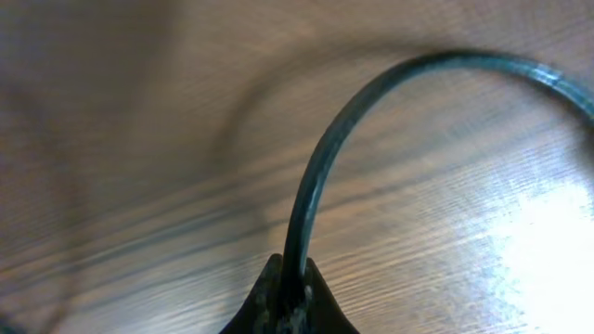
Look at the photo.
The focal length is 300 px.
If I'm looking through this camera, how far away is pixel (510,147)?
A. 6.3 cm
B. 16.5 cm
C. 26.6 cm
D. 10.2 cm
D.
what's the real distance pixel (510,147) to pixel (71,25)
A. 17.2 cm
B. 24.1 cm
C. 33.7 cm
A.
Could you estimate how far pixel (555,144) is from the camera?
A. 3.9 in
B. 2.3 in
A.
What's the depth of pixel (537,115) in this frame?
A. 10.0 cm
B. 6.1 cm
A.
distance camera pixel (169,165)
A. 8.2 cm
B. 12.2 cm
B.
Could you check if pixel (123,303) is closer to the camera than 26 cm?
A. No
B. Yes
B.
